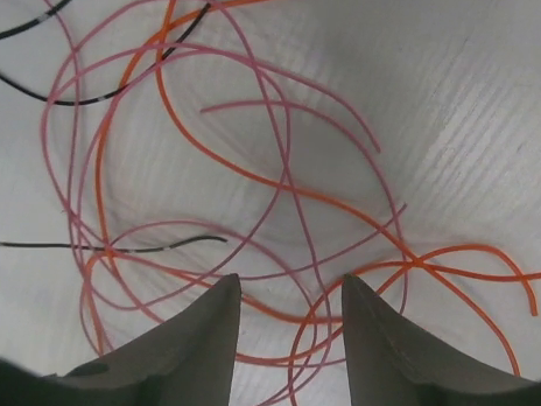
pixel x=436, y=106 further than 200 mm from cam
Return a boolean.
False
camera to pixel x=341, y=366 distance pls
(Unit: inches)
7.1 in
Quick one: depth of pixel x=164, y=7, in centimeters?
15.3 cm
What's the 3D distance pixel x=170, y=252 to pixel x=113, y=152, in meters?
0.043 m
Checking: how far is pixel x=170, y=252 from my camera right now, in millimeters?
178 mm
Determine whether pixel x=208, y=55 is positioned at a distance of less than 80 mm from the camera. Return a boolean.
False
